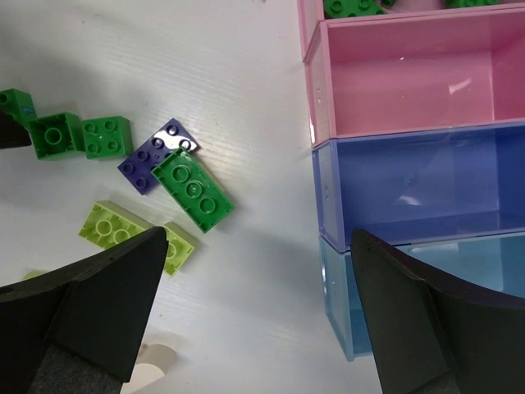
If the camera were rotated 180 degrees about its viewing axis, would the legos appear to the right of the gripper?

yes

Suppose the legos was the goal and the gripper had been traveling to the right as the camera sees it. Has it overshot or stopped short?

overshot

